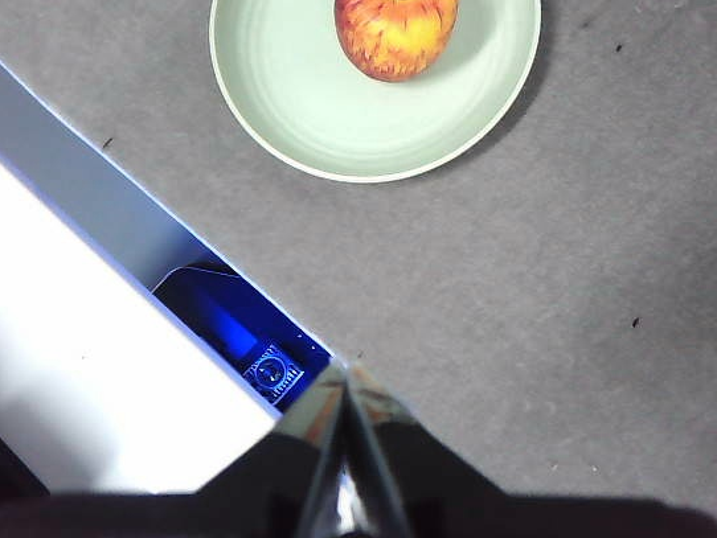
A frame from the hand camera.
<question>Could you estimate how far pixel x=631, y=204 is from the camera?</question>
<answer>Depth: 14.0 inches.</answer>
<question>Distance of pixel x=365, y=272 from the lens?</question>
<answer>It's 14.6 inches away.</answer>
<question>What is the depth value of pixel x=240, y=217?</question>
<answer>It's roughly 15.1 inches from the lens.</answer>
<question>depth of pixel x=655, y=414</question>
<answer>Approximately 13.5 inches.</answer>
